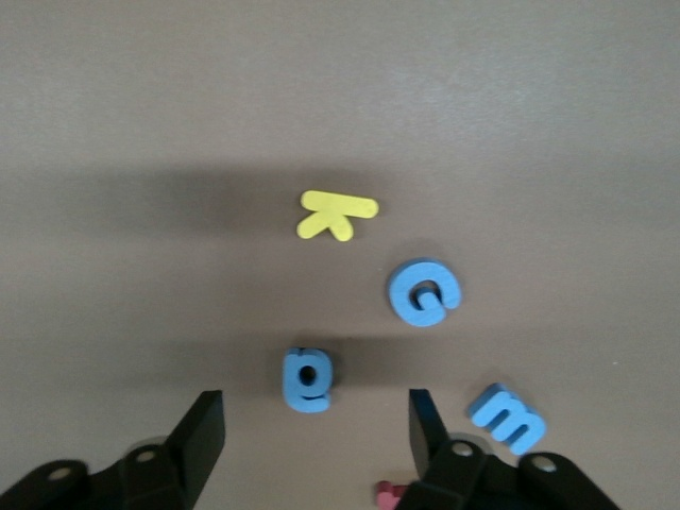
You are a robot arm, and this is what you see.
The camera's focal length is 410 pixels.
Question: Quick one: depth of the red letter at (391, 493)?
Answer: roughly 22.5 cm

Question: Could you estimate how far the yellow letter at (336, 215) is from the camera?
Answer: roughly 18.4 cm

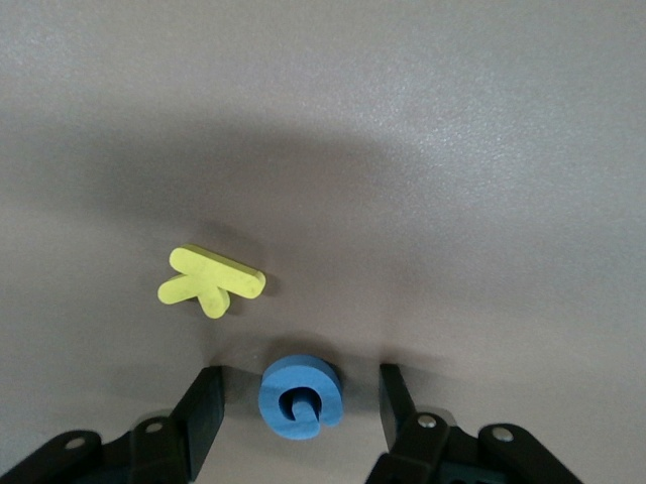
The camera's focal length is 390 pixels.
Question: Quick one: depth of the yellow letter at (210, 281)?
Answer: roughly 13.6 cm

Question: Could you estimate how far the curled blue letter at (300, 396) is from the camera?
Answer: roughly 14.8 cm

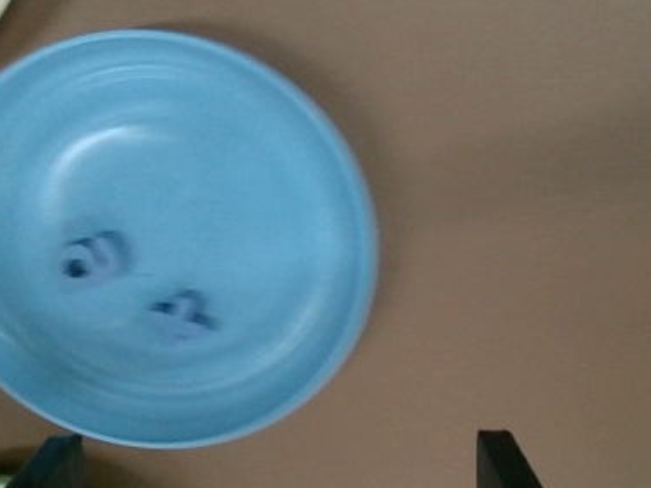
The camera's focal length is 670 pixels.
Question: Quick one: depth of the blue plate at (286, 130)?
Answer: roughly 29.2 cm

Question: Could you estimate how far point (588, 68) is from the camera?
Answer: roughly 29.9 cm

